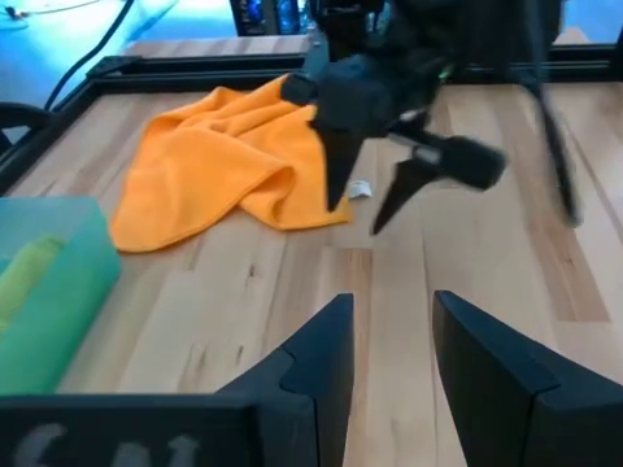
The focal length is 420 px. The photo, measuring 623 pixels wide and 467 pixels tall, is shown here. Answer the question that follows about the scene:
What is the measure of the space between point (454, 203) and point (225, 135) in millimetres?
244

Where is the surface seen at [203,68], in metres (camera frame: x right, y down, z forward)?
(-0.159, -0.245, 0.641)

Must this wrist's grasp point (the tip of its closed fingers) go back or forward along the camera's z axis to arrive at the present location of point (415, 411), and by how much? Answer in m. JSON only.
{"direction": "forward", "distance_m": 0.157}

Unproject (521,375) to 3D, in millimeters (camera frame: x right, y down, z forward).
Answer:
(32, 21, 60)

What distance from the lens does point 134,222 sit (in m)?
0.419

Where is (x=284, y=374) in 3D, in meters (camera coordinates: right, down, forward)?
(-0.004, 0.021, 0.064)

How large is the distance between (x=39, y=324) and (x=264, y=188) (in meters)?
0.211

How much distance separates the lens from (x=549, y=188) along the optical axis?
15.60 inches

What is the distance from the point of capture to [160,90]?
62.0 centimetres

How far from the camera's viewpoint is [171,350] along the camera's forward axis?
32.0 centimetres

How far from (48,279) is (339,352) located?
0.931 feet

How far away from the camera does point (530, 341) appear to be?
0.235ft

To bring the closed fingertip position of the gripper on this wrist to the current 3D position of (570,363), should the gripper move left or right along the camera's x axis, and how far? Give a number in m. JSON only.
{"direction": "right", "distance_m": 0.021}

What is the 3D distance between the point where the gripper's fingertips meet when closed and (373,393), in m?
0.191

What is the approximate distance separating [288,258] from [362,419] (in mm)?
154

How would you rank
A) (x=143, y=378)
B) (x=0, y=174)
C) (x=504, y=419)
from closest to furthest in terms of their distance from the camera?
(x=504, y=419) → (x=143, y=378) → (x=0, y=174)

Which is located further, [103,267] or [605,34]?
[605,34]

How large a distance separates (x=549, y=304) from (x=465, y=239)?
8.9cm

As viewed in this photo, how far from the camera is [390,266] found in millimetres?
352

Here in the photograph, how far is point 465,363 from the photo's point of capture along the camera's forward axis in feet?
0.259

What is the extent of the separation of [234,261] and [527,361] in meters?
0.330

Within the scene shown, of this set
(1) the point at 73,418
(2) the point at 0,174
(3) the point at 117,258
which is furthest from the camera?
(2) the point at 0,174

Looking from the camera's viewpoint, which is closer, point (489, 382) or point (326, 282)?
point (489, 382)

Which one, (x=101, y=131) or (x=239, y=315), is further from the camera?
(x=101, y=131)

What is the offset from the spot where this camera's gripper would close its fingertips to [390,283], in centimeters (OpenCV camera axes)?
(4.4, 2.1, 23.2)

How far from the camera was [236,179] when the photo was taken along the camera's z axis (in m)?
0.414

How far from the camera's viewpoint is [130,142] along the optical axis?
0.531 meters
